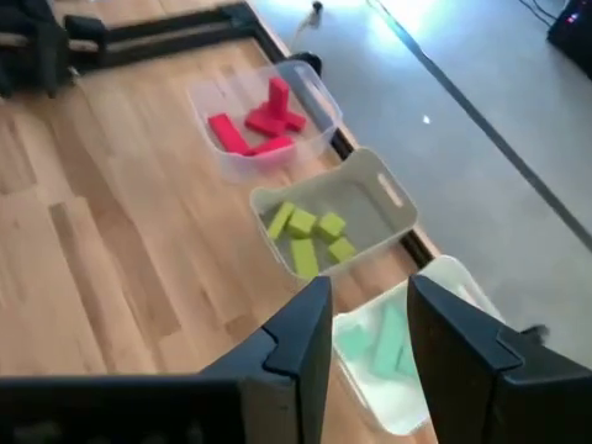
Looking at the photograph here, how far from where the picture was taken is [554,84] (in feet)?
7.433

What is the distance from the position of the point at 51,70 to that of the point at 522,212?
184.8 centimetres

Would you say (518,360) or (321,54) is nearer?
(518,360)

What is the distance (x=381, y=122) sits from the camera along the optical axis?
1.916 metres

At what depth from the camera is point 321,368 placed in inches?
3.30

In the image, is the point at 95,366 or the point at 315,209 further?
the point at 315,209

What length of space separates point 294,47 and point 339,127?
1619mm

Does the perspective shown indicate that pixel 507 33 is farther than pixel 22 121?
Yes

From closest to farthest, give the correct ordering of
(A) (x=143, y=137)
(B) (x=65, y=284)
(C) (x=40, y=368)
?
(C) (x=40, y=368), (B) (x=65, y=284), (A) (x=143, y=137)

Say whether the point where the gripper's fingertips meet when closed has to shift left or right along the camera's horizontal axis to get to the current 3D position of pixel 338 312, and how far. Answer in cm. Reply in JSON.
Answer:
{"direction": "right", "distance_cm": 3.6}

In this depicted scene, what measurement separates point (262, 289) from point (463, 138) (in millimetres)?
1731

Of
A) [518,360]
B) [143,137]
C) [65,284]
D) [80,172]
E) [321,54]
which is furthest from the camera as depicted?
[321,54]

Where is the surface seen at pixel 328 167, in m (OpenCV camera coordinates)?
(0.054, -0.089, 0.646)

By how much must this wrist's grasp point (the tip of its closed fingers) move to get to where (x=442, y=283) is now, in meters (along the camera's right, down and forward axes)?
(0.175, 0.063, 0.412)

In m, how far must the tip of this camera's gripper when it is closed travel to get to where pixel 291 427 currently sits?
0.054

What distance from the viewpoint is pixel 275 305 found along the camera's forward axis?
1.727 ft

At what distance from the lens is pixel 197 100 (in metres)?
0.679

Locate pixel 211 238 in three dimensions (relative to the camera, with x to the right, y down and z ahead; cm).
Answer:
(-11.4, 2.3, 56.2)

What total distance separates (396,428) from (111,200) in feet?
1.542

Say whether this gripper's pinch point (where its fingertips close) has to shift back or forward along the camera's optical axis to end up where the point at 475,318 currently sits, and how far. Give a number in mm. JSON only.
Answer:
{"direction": "back", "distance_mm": 34}

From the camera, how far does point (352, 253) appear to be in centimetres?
53.7

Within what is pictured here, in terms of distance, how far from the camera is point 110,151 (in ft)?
2.010

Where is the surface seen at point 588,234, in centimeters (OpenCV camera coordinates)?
(137.1, 6.0, 173.6)

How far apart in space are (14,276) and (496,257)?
5.328 feet

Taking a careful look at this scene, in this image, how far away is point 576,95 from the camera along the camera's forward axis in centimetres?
223.9

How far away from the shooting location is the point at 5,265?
515mm

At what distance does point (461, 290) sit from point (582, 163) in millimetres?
1999
